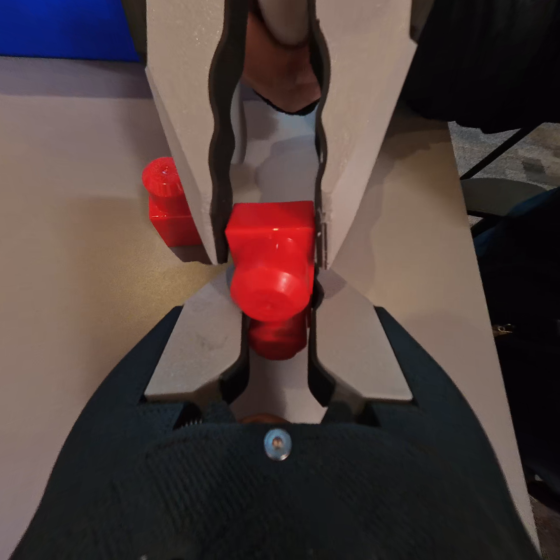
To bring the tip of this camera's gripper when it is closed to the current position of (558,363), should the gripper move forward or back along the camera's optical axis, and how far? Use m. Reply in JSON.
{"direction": "forward", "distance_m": 0.074}

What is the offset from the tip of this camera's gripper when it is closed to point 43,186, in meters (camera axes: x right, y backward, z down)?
(-0.171, -0.017, -0.053)

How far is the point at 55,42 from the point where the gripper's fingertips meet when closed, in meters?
0.26

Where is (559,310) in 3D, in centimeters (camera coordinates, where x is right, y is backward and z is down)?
(27.5, -23.1, 3.0)

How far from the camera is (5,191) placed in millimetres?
164

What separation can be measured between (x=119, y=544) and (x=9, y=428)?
0.15 m

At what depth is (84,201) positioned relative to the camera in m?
0.17

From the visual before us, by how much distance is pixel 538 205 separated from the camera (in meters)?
0.28

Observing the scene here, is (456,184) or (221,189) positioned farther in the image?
(456,184)

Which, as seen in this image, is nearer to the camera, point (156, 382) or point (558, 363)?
point (156, 382)

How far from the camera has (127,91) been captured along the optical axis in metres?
0.21

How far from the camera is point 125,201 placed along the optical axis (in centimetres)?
17.7

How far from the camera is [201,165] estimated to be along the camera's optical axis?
0.07 metres

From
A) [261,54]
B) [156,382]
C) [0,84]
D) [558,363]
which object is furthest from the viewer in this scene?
[558,363]

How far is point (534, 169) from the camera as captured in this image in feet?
4.86

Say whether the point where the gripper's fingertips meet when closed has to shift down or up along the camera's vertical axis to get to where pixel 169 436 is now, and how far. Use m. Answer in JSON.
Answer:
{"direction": "down", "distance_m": 0.048}

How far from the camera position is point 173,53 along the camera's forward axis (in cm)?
6.9

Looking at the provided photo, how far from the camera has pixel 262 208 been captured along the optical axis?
86 mm

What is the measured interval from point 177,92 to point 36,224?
0.539 ft

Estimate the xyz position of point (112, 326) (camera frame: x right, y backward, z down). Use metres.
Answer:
(-0.107, -0.150, 0.030)

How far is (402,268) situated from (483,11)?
0.20 meters

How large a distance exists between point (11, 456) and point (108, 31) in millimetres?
305

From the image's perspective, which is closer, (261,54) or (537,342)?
(261,54)

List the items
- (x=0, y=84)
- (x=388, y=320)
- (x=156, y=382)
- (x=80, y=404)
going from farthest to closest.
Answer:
1. (x=0, y=84)
2. (x=80, y=404)
3. (x=388, y=320)
4. (x=156, y=382)

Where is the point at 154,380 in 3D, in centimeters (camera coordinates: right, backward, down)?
(-3.5, -6.6, 2.8)

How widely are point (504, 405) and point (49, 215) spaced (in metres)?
0.36

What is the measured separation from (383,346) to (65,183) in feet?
0.77
